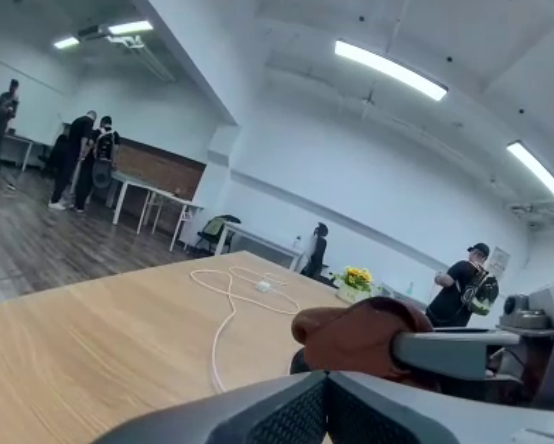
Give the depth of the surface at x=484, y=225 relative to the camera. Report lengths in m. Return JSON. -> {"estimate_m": 2.65}
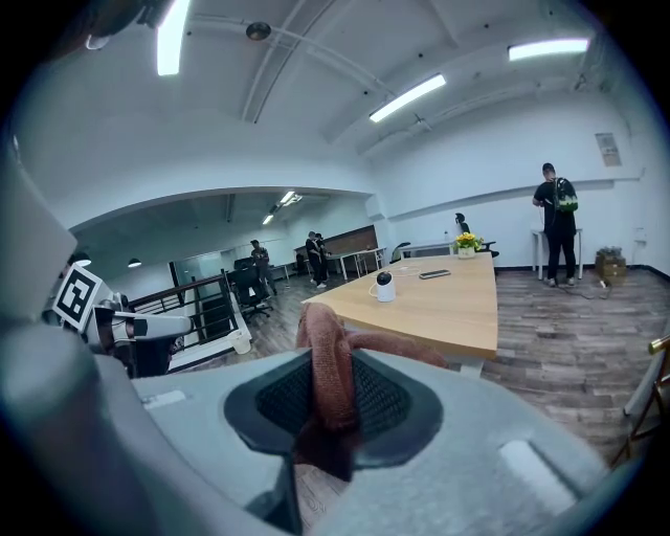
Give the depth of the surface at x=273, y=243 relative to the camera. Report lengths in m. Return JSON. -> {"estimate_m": 5.46}
